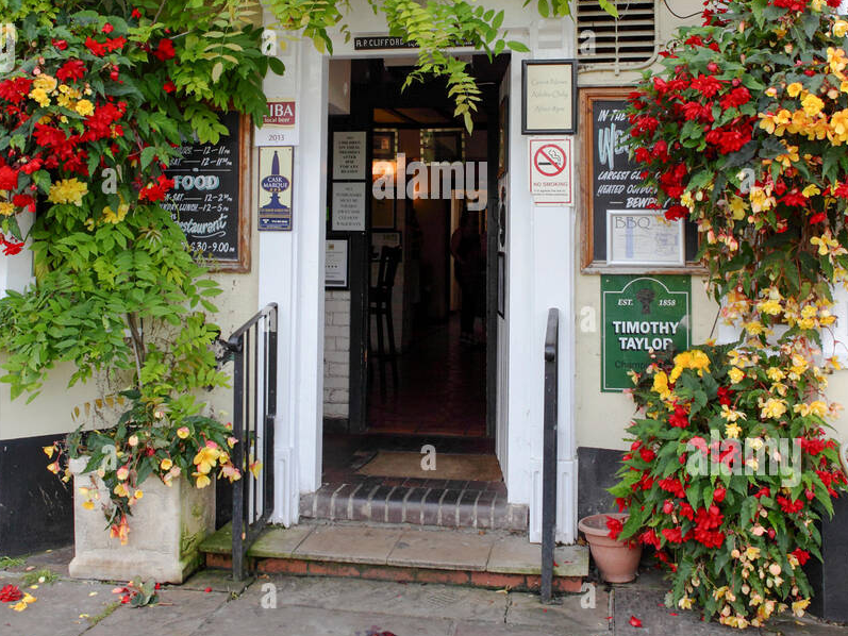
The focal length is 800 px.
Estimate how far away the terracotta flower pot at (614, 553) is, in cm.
379.3
